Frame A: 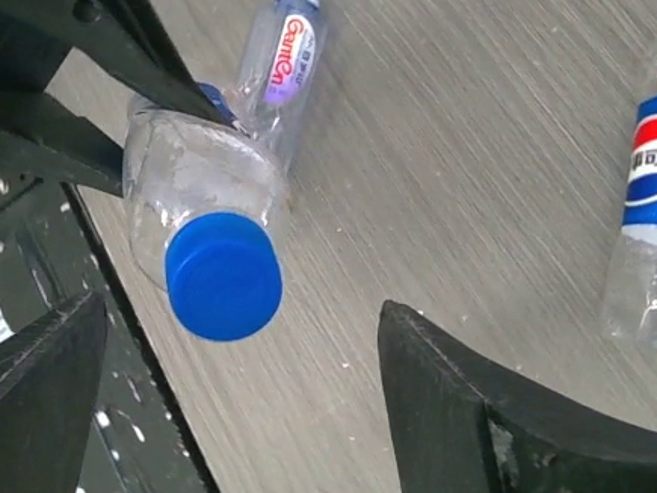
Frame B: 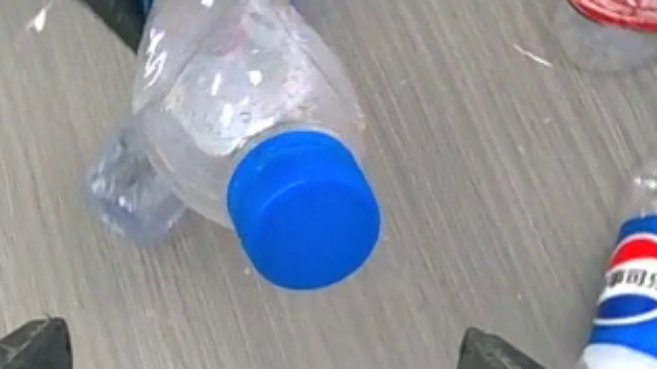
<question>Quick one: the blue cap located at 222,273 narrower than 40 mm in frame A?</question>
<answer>Yes</answer>
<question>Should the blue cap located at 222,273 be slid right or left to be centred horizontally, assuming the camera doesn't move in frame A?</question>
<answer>right</answer>
